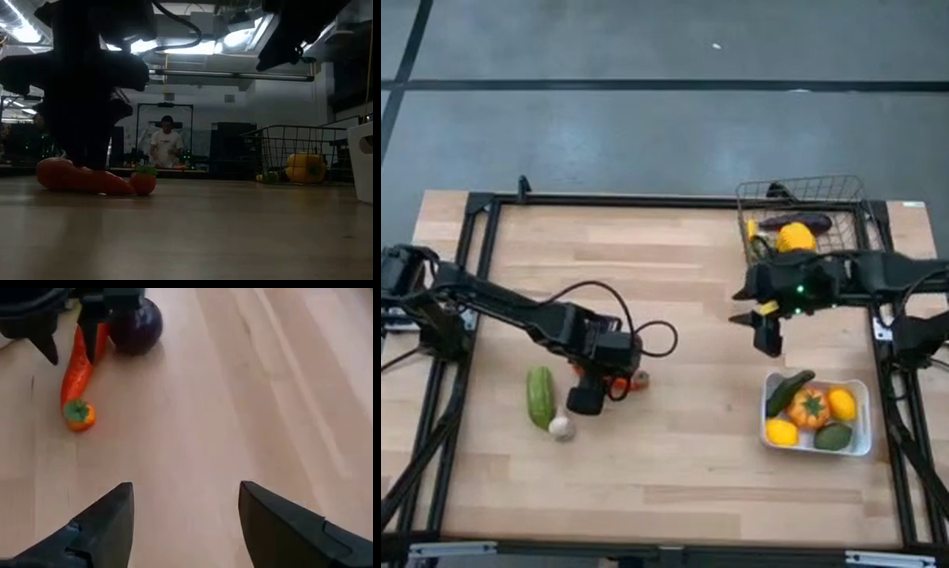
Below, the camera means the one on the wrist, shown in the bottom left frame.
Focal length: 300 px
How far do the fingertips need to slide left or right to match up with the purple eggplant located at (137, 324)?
3.2 cm left.

